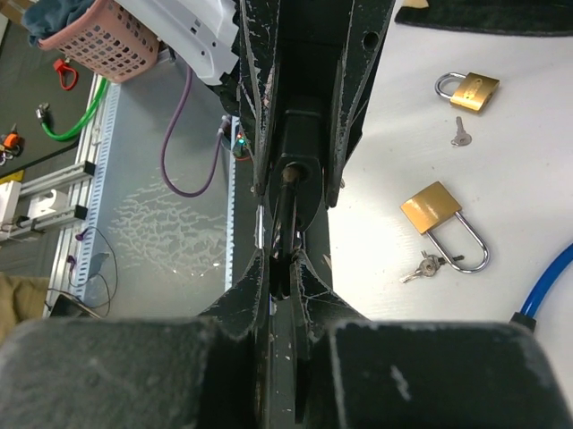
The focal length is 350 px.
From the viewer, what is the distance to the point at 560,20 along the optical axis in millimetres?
426

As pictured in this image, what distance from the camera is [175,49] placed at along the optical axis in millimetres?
430

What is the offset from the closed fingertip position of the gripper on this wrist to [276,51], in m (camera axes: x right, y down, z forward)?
(-0.003, -0.095, 0.016)

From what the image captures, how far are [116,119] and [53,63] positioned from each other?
52.0cm

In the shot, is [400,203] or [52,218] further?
[52,218]

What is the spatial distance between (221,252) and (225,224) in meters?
0.046

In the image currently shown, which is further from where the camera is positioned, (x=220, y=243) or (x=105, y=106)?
(x=105, y=106)

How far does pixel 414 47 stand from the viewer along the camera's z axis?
0.520 metres

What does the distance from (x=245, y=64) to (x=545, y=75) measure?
1.409 feet

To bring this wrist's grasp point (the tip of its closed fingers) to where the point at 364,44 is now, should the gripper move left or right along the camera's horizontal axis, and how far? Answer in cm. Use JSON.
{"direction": "right", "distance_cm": 4.0}

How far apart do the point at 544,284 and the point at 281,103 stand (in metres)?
0.344

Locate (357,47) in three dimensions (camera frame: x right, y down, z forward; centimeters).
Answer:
(3.4, -7.9, 16.4)

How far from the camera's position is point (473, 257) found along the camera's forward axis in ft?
1.313

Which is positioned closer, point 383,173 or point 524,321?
point 524,321

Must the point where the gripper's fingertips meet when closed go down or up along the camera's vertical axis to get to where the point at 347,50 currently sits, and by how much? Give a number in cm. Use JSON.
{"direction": "up", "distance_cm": 9.5}

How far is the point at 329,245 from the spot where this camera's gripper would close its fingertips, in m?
0.343

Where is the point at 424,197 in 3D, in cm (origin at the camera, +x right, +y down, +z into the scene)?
(17.1, -2.2, 43.0)

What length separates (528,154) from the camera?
16.03 inches

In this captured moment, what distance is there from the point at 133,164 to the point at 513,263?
69.1 cm

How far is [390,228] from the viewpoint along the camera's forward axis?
1.489ft

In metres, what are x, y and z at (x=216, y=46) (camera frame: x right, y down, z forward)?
(-0.087, -0.211, 0.432)

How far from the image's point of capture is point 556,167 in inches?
15.37

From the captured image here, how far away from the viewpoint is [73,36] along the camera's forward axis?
0.690 meters

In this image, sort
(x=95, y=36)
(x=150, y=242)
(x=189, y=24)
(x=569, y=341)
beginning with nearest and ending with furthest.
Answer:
(x=569, y=341) → (x=189, y=24) → (x=150, y=242) → (x=95, y=36)

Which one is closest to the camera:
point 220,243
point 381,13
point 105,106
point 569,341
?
point 381,13

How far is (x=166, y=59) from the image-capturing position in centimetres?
79.8

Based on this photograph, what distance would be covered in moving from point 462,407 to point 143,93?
0.891m
